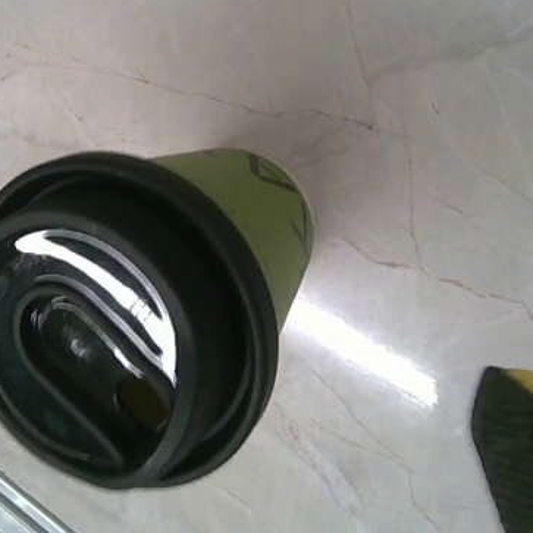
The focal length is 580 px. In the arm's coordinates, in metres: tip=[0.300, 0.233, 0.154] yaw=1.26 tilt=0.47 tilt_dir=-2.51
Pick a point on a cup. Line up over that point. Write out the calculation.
Cup: at (115, 329)
Spot straight below the gripper: (271, 312)
Error right in the image ≈ -0.033 m
Error up in the image ≈ -0.004 m
Image right, in the arm's axes = (cos(yaw), sin(yaw)) = (cos(1.26), sin(1.26)) = (0.306, 0.952)
Image up, in the arm's axes = (-sin(yaw), cos(yaw)) = (-0.952, 0.306)
Move = error right × image right + error up × image up = -0.033 × (0.306, 0.952) + (-0.004) × (-0.952, 0.306) = (-0.006, -0.033) m
Goal = tip + move = (0.300, 0.233) + (-0.006, -0.033) = (0.294, 0.200) m
Distance to move = √((-0.006)² + (-0.033)²) = 0.034 m
Lined up before the move (within 0.02 m)? 0.034 ≥ 0.02, so no
